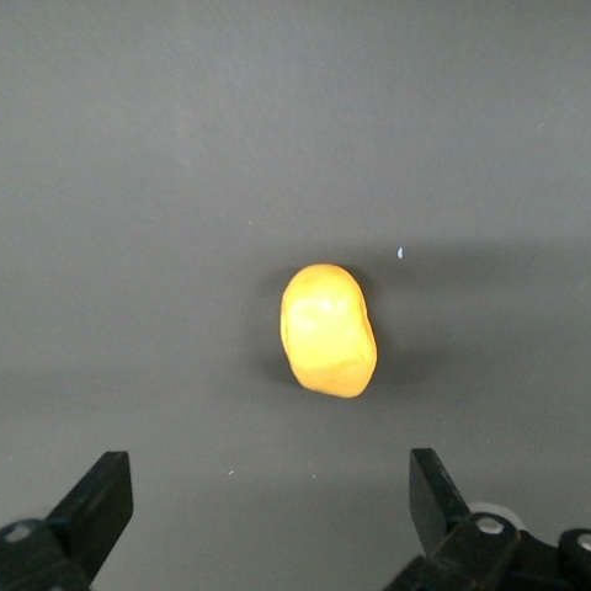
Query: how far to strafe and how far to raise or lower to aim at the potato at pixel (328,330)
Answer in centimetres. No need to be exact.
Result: Right 3 cm; up 3 cm.
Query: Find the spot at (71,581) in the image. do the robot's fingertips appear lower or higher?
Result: Higher.
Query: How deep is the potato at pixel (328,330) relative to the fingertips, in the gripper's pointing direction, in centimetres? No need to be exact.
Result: 13 cm.
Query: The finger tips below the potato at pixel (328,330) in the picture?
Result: Yes.
